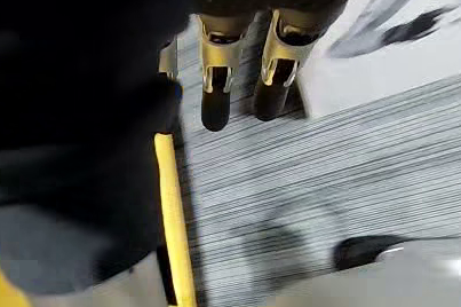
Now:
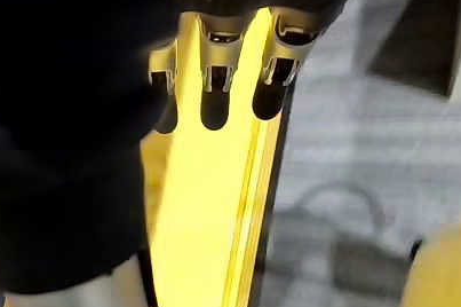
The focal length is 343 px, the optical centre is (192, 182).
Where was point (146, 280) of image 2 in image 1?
on the gripper
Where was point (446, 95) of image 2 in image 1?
[306, 116]
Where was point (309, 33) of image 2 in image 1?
on the gripper
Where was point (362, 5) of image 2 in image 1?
hidden
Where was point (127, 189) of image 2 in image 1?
on the gripper
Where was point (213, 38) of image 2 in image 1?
on the gripper
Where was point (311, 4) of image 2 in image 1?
on the gripper
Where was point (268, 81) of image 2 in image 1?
on the gripper
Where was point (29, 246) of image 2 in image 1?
on the gripper
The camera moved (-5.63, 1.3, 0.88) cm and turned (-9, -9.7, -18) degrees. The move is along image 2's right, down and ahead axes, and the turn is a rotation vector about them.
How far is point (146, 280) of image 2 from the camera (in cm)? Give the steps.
In image 1: it moves with the camera, so can't triangulate
Estimated depth ≈ 8.1 cm
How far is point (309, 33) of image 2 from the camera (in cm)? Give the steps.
In image 1: it moves with the camera, so can't triangulate
Estimated depth ≈ 10.9 cm
